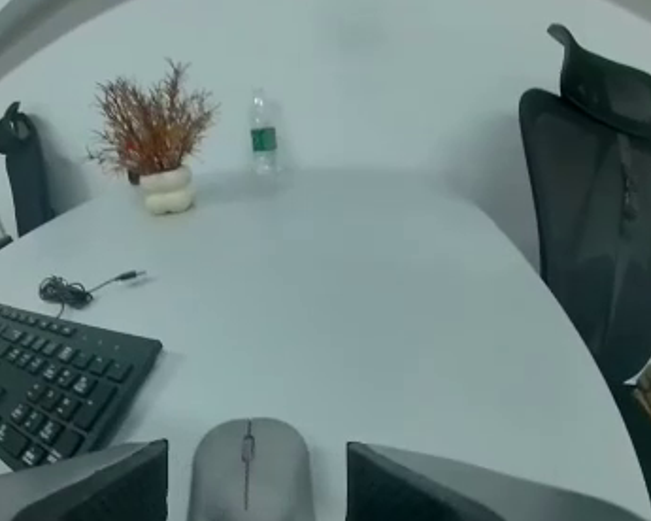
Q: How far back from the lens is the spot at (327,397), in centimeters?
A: 16.9 centimeters
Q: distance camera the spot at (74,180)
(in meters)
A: 0.857 meters
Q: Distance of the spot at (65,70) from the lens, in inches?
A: 26.2 inches
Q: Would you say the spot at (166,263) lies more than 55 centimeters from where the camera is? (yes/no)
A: no
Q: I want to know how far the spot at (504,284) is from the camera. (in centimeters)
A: 30.5 centimeters
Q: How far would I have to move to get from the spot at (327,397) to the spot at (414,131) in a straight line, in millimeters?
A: 734 millimeters
